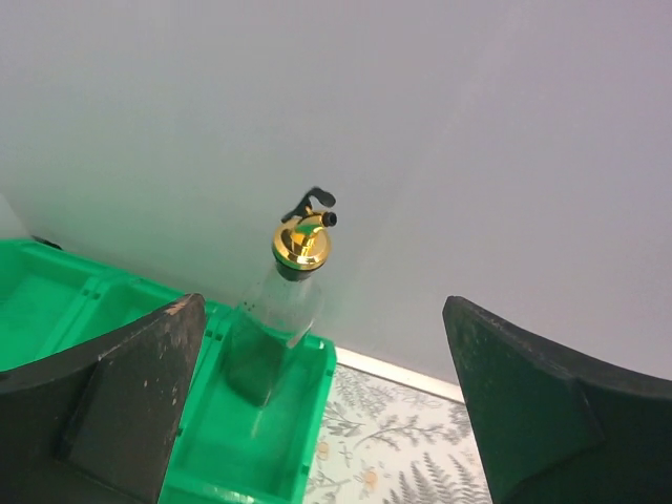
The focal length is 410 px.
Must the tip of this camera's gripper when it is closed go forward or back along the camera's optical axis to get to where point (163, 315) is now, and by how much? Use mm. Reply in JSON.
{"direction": "back", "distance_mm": 30}

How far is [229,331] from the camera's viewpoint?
402 millimetres

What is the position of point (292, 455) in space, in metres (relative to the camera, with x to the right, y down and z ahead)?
(-0.034, 0.191, 0.393)

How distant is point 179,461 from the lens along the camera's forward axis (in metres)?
0.348

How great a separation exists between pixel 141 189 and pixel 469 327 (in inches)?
13.09

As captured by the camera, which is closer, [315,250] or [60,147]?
[315,250]

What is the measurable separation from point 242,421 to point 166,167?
26.4cm

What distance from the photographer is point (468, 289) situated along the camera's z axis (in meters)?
0.376

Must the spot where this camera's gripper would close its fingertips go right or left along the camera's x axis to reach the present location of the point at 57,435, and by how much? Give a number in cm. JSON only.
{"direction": "left", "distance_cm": 4.6}

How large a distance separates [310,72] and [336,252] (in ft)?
0.555

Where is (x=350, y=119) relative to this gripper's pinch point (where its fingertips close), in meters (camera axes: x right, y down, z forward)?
(0.016, -0.107, 0.119)

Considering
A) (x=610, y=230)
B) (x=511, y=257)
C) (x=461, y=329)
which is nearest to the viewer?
(x=461, y=329)

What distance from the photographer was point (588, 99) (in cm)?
22.4

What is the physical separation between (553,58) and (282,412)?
0.391 m

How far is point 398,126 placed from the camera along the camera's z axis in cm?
26.5

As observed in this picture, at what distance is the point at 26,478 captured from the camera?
0.066 meters

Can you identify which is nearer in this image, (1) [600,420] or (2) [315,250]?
(1) [600,420]

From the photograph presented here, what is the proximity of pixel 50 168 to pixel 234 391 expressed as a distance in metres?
0.279

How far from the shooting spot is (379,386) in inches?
19.14

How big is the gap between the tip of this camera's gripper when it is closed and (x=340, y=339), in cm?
36.3

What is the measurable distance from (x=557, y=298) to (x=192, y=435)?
0.356 m

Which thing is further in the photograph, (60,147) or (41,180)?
(41,180)

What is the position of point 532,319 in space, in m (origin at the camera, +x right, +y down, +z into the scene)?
(0.195, 0.061, 0.389)

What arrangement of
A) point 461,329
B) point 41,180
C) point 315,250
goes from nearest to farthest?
point 461,329 < point 315,250 < point 41,180

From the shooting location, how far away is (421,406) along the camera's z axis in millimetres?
485

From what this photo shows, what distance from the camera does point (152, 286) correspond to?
0.444m

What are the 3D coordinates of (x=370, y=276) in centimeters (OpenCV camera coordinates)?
(4.0, 2.0, 39.5)
